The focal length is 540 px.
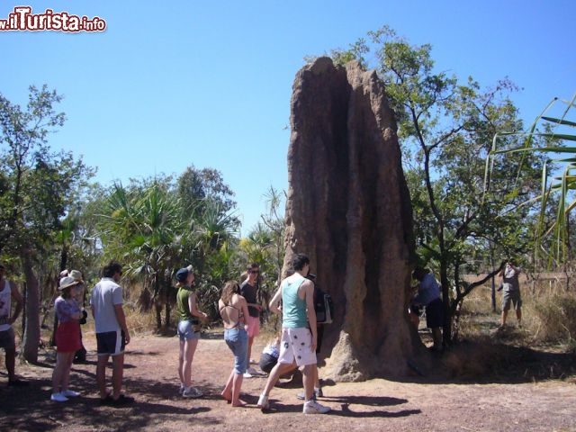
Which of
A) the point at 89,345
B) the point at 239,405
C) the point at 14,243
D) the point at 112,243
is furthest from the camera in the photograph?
the point at 112,243

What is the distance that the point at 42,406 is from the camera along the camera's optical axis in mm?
6847

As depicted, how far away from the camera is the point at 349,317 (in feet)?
27.6

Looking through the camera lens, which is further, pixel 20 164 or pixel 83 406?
pixel 20 164

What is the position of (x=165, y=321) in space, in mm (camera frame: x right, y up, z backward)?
(-3690, -3177, -16223)

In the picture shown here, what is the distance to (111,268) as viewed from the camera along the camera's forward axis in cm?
686

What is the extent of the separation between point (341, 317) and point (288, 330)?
270 cm

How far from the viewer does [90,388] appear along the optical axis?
26.1 ft

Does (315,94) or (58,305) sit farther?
(315,94)

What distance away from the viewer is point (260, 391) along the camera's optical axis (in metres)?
7.89

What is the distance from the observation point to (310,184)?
9191 mm

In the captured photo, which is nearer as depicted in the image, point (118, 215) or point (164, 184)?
point (118, 215)

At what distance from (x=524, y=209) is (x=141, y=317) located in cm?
1113

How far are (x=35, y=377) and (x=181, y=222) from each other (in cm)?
811

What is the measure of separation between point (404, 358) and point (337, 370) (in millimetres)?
1240

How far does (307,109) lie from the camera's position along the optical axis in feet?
31.0

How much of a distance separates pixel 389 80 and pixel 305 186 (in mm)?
4907

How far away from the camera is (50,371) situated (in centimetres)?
922

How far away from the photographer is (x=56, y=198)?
8919 mm

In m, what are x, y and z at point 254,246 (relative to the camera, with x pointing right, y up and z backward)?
(-1.16, -1.04, -18.56)

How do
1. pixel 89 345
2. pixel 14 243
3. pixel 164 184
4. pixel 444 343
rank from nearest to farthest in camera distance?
pixel 14 243 < pixel 444 343 < pixel 89 345 < pixel 164 184

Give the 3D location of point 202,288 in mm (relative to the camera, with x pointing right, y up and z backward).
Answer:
(-2657, -2265, -16865)

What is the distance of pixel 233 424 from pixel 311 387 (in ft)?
3.26
